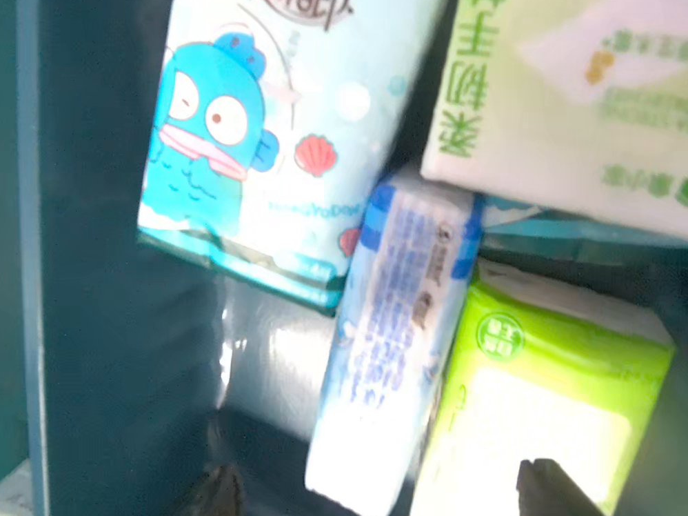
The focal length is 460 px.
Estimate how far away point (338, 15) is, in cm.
9.3
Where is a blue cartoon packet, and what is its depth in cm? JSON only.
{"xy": [278, 114], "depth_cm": 9.8}
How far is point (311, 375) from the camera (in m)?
0.168
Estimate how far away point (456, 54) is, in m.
0.087
